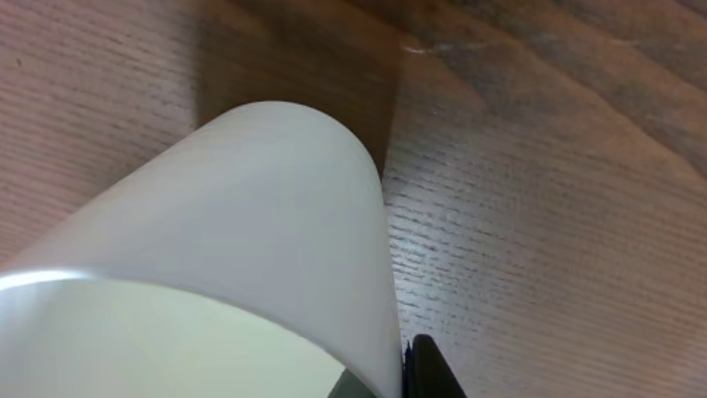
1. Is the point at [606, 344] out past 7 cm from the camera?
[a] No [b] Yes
b
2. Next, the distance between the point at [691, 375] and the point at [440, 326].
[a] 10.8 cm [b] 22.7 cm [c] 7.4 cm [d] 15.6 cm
a
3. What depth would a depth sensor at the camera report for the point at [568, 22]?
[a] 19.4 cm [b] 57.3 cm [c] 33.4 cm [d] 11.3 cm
d
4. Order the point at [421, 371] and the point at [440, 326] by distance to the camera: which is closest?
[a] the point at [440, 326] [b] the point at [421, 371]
b
